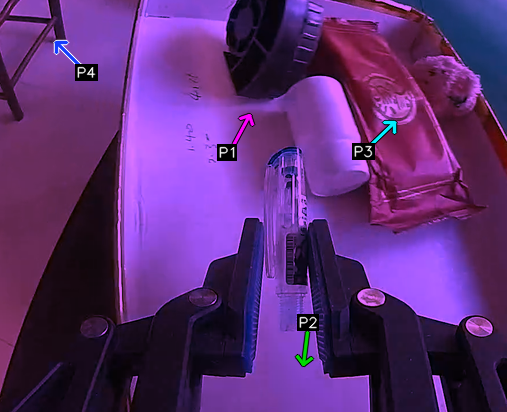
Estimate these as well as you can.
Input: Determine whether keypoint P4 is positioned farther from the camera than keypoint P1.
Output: yes
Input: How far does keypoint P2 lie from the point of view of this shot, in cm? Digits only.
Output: 14.8
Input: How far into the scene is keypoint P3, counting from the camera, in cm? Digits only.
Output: 18.3
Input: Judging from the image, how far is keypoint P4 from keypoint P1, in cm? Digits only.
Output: 132.9
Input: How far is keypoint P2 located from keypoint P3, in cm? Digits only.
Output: 13.5
